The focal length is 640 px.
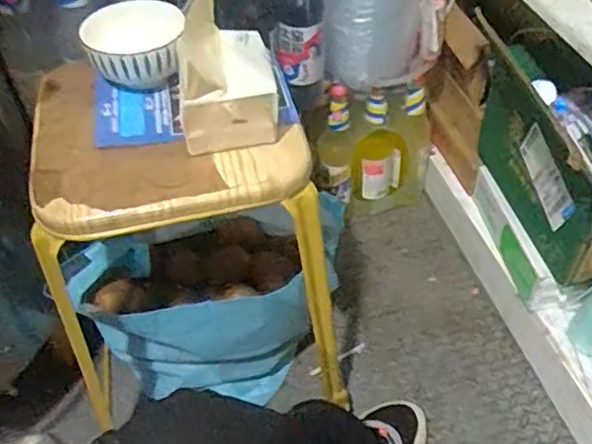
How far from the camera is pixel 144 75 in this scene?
0.69 metres

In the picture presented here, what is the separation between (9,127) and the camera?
2.443 feet

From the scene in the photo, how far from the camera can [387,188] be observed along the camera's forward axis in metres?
1.18

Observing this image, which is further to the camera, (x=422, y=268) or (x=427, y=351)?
(x=422, y=268)

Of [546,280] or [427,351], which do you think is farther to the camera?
[427,351]

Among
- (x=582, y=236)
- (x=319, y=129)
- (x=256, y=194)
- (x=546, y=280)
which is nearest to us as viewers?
(x=256, y=194)

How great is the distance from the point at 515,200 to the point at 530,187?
1.96 inches

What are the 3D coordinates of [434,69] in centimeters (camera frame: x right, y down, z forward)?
(22.9, -25.1, 104.0)

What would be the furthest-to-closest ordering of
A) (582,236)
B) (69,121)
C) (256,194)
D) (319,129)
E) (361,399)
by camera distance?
(319,129), (361,399), (582,236), (69,121), (256,194)

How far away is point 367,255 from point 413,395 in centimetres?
26.5

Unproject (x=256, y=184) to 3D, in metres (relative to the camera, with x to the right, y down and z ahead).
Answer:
(-0.036, -0.036, 0.610)

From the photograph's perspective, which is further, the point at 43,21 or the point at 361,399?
the point at 361,399

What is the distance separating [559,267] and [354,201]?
428 mm

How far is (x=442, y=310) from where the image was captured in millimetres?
1062

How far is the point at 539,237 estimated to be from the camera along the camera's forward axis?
870 mm

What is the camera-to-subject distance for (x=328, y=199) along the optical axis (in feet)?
2.88

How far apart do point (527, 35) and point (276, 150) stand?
18.23 inches

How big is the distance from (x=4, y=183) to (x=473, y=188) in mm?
705

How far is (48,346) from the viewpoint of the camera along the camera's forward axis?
892 millimetres

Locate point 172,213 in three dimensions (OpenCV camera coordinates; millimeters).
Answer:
(-114, -8, 601)

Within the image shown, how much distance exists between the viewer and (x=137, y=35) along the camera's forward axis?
0.75 m

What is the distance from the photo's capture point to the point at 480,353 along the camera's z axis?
3.267 ft

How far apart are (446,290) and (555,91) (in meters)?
0.41
